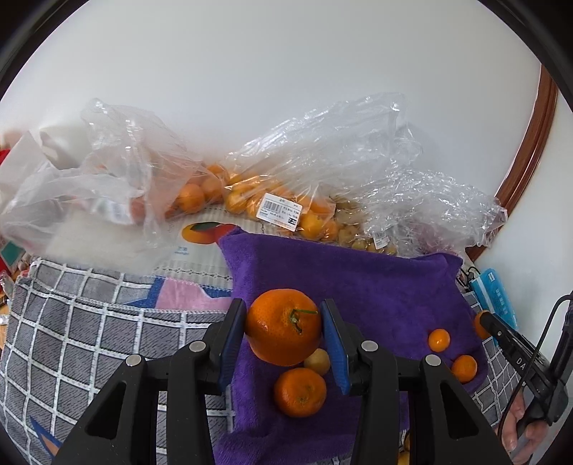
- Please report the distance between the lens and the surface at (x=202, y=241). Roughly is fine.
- About 25 centimeters
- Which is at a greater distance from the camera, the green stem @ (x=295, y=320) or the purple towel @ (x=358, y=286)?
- The purple towel
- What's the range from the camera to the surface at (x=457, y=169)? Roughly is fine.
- About 36 centimeters
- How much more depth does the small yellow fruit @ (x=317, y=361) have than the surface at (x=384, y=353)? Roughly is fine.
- About 10 centimeters
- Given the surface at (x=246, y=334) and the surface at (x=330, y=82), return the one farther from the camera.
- The surface at (x=330, y=82)
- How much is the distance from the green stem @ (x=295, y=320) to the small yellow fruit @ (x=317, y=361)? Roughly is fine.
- About 9 centimeters
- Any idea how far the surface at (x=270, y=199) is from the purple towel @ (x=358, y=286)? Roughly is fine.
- About 16 centimeters
